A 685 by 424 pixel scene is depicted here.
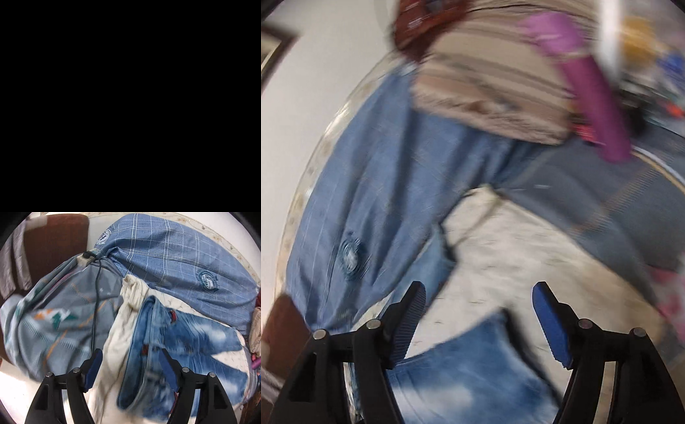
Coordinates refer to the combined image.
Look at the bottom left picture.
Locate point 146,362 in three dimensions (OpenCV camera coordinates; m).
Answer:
(0.037, 0.084, 0.208)

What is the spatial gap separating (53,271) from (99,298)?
0.171 metres

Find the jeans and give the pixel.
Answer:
(179, 342)

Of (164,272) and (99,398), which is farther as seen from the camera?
(164,272)

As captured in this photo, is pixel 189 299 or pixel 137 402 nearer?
pixel 137 402

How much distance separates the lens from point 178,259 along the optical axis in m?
0.351

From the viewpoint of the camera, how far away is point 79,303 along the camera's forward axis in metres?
0.230

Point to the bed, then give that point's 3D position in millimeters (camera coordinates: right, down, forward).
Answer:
[117, 336], at (-35, 34, 277)

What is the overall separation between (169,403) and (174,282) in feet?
1.404

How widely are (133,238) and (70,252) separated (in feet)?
1.598

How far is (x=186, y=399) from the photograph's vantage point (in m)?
0.044

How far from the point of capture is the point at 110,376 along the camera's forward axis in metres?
0.206

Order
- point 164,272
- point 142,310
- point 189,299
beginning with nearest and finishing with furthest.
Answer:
point 142,310
point 164,272
point 189,299

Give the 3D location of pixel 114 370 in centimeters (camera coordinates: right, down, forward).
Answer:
(-3.7, 11.1, 22.2)

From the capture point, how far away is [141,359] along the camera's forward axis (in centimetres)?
21.3

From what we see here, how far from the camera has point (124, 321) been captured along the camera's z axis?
30.9cm

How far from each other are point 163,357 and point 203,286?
1.462 feet

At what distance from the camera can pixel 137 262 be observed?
1.158 feet

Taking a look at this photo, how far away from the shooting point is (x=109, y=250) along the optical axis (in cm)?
35.4
